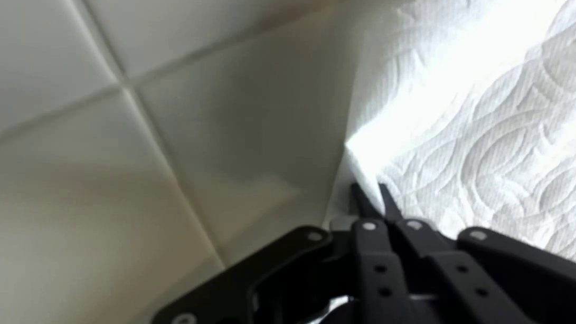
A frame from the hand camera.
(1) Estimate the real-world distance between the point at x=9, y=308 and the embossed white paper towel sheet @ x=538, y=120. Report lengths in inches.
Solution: about 10.2 in
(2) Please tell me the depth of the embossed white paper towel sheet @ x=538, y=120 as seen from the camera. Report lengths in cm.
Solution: about 15.7 cm
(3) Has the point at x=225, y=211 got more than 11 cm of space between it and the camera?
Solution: yes
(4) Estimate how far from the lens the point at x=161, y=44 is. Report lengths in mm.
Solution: about 148 mm
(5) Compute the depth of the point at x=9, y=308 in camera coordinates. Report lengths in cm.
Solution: about 19.2 cm
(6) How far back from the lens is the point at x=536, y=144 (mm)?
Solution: about 161 mm
